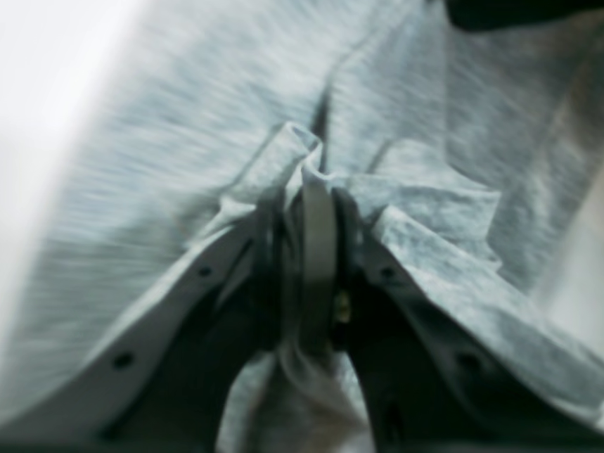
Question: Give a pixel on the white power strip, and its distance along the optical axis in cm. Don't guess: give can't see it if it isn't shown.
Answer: can't see it

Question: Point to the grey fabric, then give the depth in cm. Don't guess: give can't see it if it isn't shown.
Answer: 181,152, 12 centimeters

